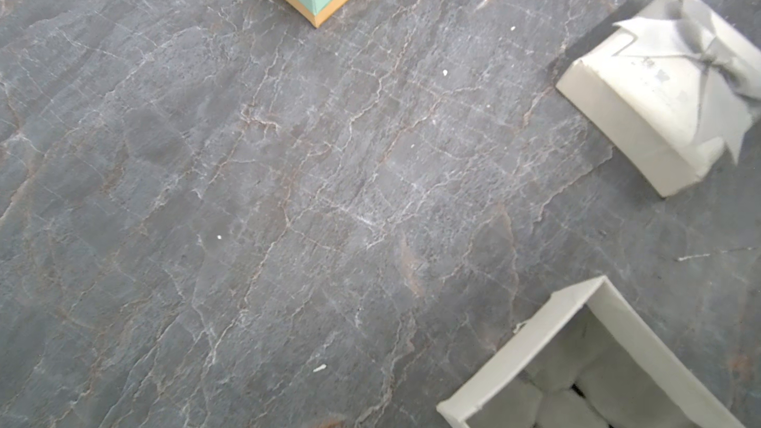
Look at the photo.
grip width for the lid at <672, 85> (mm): 74
